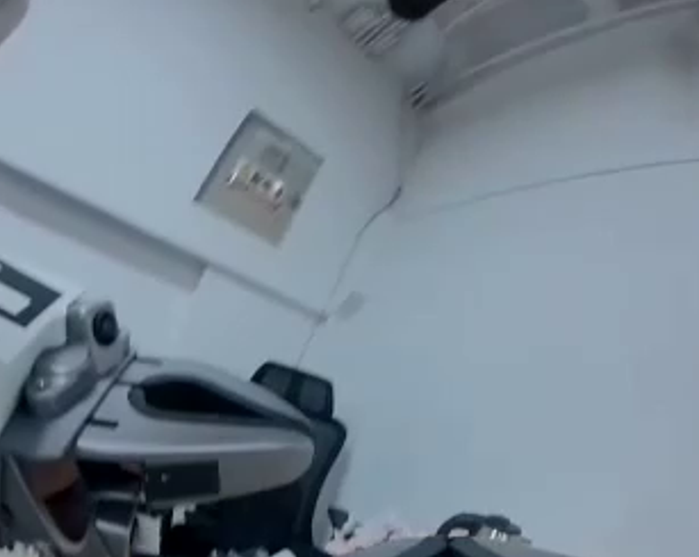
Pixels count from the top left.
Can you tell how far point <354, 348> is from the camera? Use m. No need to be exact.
1.65 m
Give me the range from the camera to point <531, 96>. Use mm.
1396 mm
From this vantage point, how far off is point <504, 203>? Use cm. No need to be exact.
125 cm
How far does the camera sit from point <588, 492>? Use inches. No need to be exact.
22 in
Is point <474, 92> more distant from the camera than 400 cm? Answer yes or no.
no
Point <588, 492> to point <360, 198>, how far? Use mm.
1740 mm
